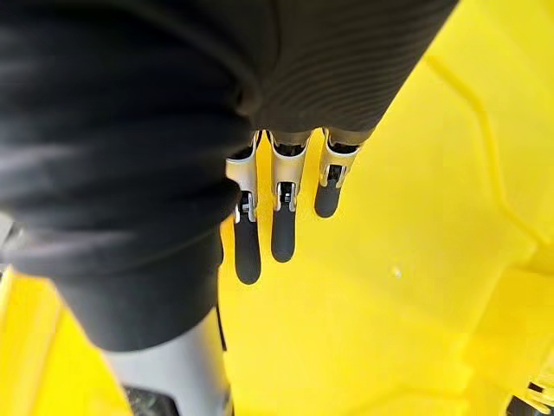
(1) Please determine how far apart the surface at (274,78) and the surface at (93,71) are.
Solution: approximately 3.7 cm
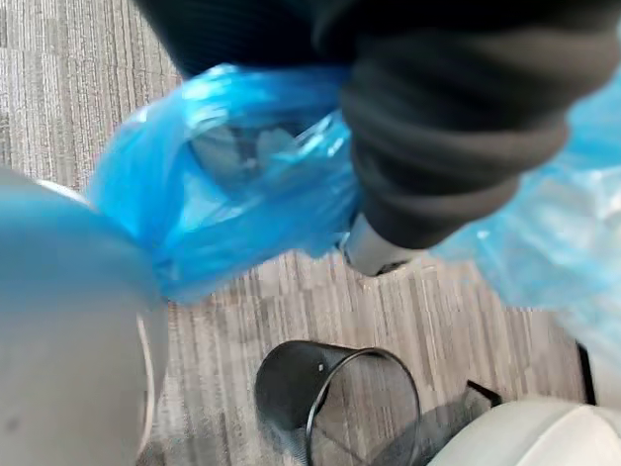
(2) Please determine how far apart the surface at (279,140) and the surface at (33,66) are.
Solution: approximately 62.9 cm
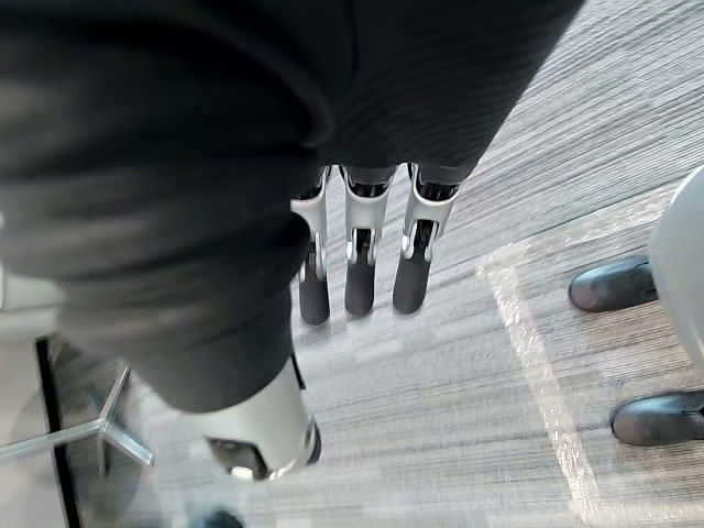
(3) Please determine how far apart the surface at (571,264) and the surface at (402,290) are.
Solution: approximately 44.7 cm
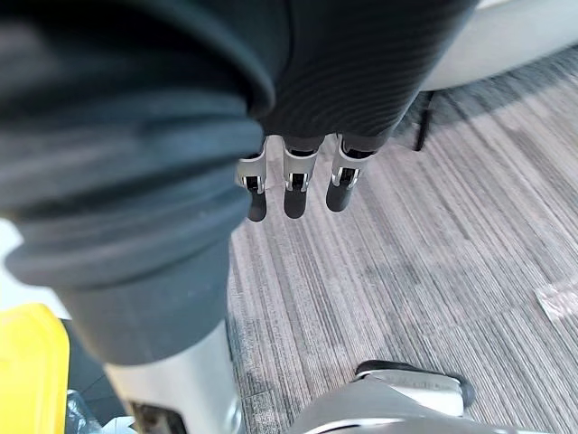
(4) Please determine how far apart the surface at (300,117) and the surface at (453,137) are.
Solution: approximately 66.0 cm
